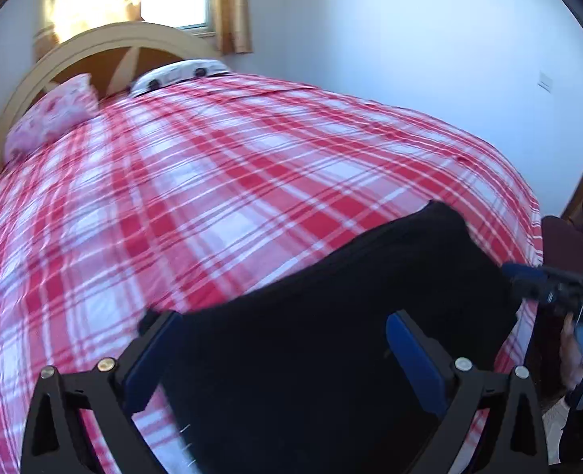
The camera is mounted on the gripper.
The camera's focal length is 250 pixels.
Point to a white patterned pillow, then give the depth in mm.
x=179, y=73, 1018 mm
the depth at the red-and-white plaid cover at x=219, y=177, in mm?
approximately 330 mm
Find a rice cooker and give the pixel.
I can't see the rice cooker here.
Can you measure point x=444, y=119 to point x=440, y=140, in mm?
approximately 1092 mm
Distance of point x=100, y=95 from camera < 400 mm?
no
